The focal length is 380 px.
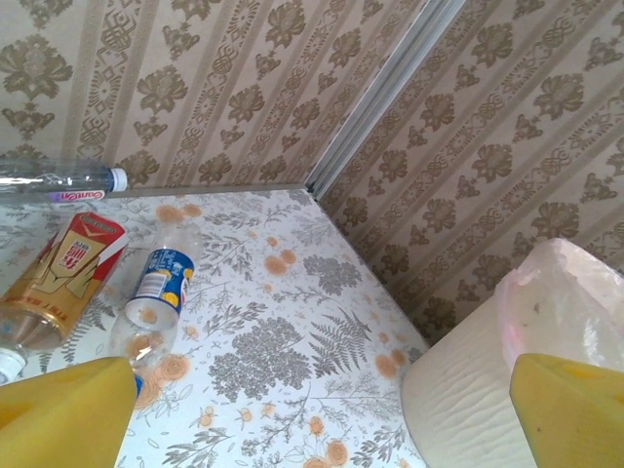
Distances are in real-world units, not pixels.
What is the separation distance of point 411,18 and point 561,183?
38.3 cm

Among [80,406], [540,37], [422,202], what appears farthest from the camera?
[422,202]

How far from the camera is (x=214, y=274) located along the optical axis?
542 millimetres

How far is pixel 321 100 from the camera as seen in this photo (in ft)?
2.321

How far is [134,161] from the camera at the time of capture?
559 mm

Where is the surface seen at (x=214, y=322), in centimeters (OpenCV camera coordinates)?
(-13.0, 11.3, 49.0)

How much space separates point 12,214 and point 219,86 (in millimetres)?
308

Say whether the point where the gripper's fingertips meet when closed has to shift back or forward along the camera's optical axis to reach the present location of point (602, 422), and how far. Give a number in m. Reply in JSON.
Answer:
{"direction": "back", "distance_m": 0.027}

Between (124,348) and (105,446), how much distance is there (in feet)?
1.182

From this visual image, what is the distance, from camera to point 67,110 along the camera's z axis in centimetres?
44.4

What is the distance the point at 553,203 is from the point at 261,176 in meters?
0.527

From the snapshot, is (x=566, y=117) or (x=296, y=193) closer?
(x=566, y=117)

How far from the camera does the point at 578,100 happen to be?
564mm

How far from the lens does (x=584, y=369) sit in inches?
3.22

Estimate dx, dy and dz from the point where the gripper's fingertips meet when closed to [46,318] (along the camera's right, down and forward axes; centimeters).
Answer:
(-23.7, 3.9, 23.5)

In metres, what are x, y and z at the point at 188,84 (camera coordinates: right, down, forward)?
(-0.173, -0.205, 0.515)

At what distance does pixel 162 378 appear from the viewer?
407 mm

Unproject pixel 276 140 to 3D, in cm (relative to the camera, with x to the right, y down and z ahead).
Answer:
(-7.4, -17.7, 71.9)

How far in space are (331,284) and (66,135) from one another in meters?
0.445

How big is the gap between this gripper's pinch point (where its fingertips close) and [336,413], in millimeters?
447

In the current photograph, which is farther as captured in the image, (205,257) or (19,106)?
(205,257)

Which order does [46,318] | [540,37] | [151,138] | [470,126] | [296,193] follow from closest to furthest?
[46,318]
[151,138]
[540,37]
[470,126]
[296,193]

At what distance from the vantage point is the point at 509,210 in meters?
0.648

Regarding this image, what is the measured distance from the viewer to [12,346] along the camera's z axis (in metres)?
0.315

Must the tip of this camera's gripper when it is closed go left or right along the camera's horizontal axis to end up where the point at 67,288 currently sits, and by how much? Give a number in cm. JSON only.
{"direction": "left", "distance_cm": 23.4}

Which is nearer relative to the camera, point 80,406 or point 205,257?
point 80,406

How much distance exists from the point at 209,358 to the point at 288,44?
0.451 m
